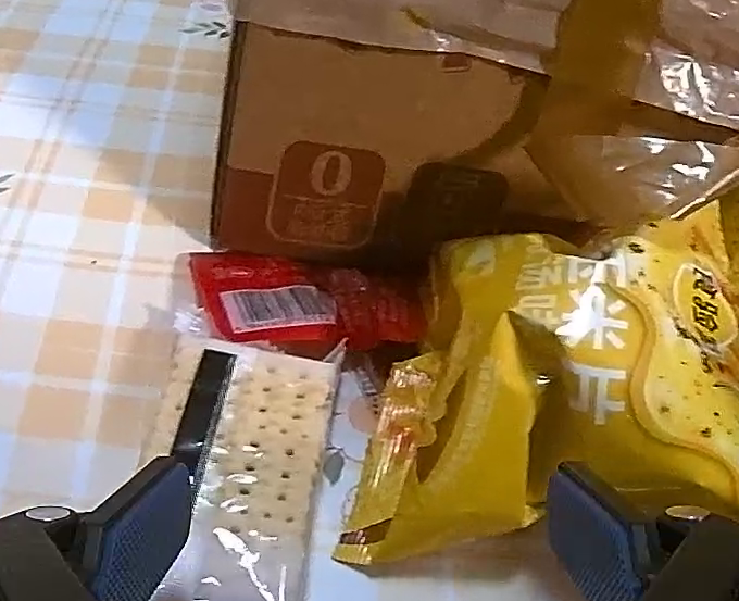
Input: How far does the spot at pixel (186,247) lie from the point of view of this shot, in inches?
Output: 11.5 inches
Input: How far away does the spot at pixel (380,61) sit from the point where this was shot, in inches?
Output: 9.6 inches
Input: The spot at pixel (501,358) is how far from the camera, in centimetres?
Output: 20.0 centimetres
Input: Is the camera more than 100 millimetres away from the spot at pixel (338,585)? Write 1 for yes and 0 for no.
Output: 1
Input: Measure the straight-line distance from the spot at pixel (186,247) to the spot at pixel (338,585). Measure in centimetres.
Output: 14.0 centimetres
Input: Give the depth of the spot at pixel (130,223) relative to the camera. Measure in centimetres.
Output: 29.6 centimetres
